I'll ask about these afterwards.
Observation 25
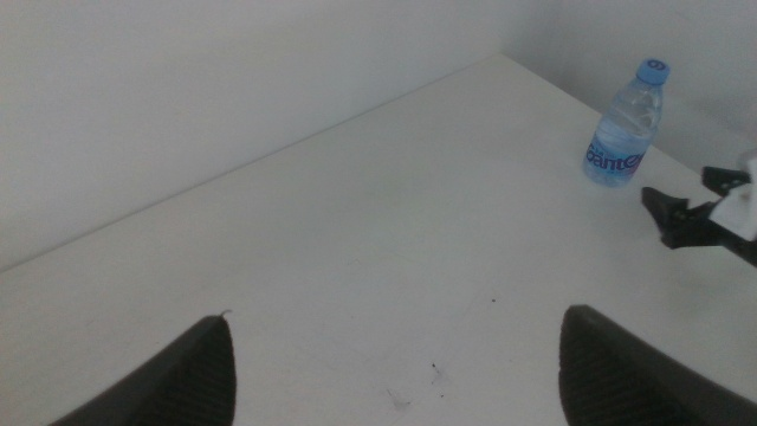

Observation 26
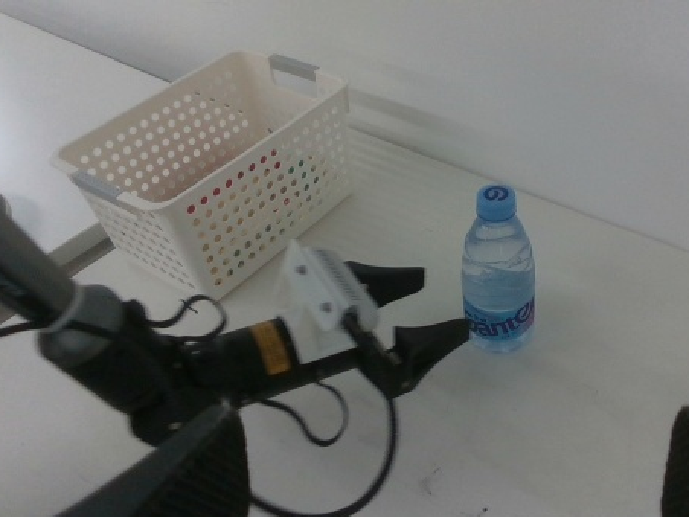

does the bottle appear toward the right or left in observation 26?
right
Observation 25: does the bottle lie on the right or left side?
right
